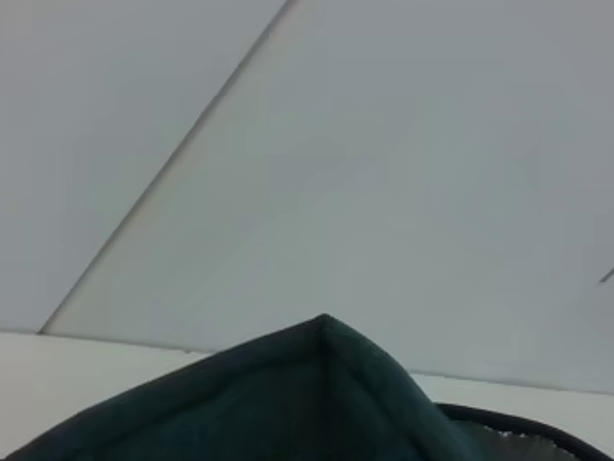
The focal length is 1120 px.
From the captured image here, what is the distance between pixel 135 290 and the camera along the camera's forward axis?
0.520 m

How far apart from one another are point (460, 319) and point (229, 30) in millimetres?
325

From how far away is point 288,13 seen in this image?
16.91 inches

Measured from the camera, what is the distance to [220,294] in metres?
0.554

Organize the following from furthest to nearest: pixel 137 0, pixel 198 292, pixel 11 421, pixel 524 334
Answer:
pixel 524 334 > pixel 198 292 > pixel 11 421 > pixel 137 0

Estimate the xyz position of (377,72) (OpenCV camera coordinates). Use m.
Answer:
(0.029, -0.066, 0.478)

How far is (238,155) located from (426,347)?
0.269 meters

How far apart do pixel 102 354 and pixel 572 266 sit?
313 millimetres

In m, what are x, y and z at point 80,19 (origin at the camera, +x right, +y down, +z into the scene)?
(-0.077, -0.072, 0.386)

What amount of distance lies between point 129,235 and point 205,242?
4.2cm

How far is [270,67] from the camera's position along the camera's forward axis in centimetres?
44.6

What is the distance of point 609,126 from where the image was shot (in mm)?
593

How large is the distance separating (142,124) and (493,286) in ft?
1.004

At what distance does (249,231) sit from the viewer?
524 mm

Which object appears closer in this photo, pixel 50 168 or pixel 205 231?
pixel 50 168

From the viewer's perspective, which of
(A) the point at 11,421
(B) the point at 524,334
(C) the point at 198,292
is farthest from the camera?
(B) the point at 524,334

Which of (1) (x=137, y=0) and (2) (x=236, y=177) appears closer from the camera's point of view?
(1) (x=137, y=0)

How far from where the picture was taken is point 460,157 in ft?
1.820

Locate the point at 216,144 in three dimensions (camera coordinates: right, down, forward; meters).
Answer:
(-0.037, -0.036, 0.468)

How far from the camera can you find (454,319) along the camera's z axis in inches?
27.15

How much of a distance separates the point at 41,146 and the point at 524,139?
9.93 inches

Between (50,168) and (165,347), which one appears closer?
(50,168)

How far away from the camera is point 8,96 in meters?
0.397
